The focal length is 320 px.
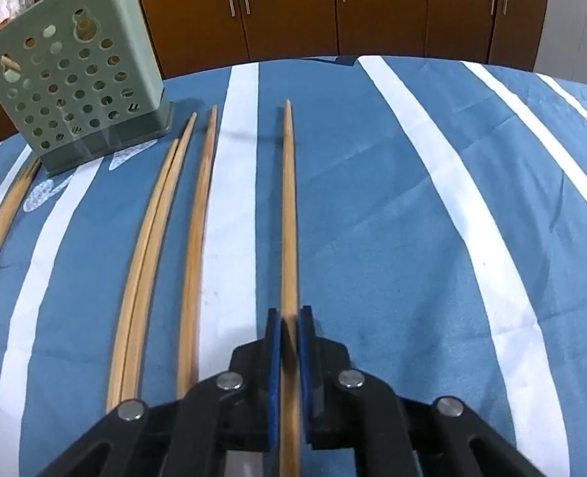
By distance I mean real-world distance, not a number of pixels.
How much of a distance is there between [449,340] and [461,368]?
0.043 feet

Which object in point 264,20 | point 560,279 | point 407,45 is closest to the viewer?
point 560,279

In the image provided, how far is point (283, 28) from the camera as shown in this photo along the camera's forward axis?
3.597 ft

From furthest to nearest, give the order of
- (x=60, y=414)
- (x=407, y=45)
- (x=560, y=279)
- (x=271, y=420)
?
(x=407, y=45) → (x=560, y=279) → (x=60, y=414) → (x=271, y=420)

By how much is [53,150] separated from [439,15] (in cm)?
151.4

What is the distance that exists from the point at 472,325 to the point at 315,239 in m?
0.086

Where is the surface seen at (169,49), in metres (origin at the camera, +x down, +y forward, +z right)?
(-0.787, 1.086, -0.509)

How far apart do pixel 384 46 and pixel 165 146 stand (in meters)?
1.341

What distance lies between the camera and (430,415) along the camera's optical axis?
0.207 feet

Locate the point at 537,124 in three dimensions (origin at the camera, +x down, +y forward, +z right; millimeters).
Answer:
(-105, 217, 225)

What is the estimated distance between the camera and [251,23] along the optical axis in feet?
3.487

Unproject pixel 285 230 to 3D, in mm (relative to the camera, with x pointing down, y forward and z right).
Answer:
(-4, 159, -4)

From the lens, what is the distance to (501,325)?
11.8cm

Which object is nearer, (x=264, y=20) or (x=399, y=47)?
(x=264, y=20)

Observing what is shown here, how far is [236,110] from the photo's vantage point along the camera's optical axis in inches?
9.56

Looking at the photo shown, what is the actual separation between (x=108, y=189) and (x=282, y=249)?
0.142 meters

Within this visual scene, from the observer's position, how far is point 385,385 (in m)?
0.072

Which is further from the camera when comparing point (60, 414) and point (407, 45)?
point (407, 45)

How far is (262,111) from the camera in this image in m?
0.238

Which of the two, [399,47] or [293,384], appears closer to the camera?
[293,384]

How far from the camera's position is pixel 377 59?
29.4cm

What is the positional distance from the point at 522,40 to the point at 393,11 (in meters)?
0.784

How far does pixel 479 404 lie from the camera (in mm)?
100
